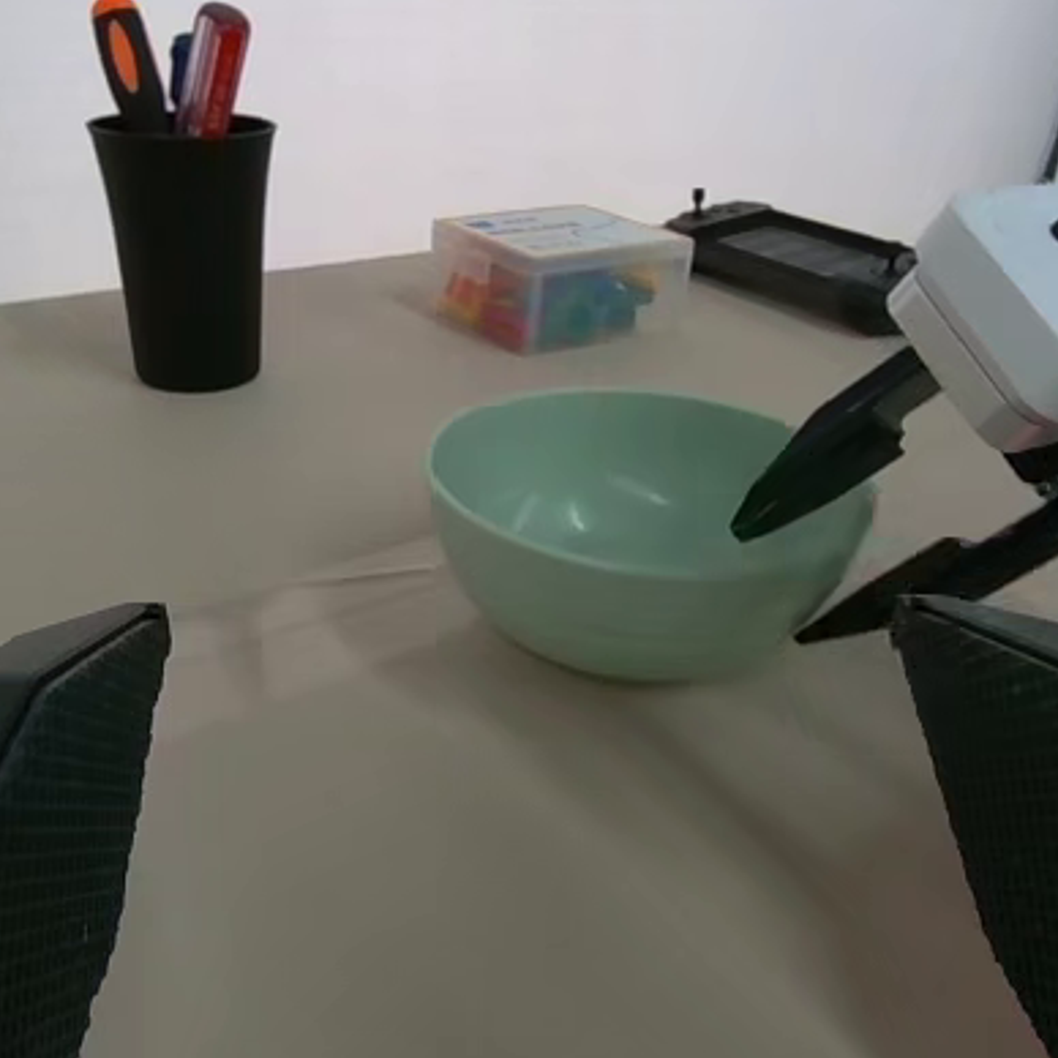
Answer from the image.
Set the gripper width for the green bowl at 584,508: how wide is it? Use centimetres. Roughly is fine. I'd say 12cm.
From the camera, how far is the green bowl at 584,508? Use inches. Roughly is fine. 15in from the camera.
